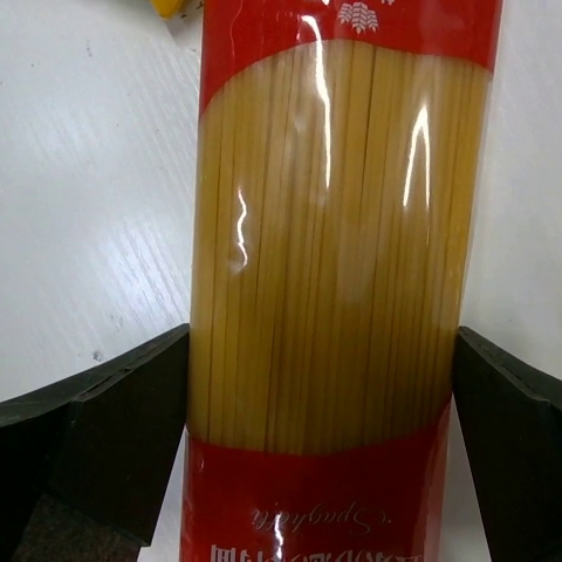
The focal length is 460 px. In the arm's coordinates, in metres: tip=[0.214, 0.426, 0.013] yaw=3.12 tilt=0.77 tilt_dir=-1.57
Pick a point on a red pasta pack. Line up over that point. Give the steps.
Red pasta pack: at (336, 294)
Going straight down, the gripper lands at: (322, 336)
Error right in the image ≈ 0.006 m
Error up in the image ≈ 0.018 m
Image right, in the arm's axes = (cos(yaw), sin(yaw)) = (cos(3.12), sin(3.12)) = (-1.000, 0.022)
Image up, in the arm's axes = (-sin(yaw), cos(yaw)) = (-0.022, -1.000)
Move = error right × image right + error up × image up = 0.006 × (-1.000, 0.022) + 0.018 × (-0.022, -1.000) = (-0.006, -0.018) m
Target = tip + move = (0.214, 0.426) + (-0.006, -0.018) = (0.208, 0.408) m
Distance to move = √((-0.006)² + (-0.018)²) = 0.019 m
Already lined up (within 0.02 m)? 0.019 < 0.02, so yes
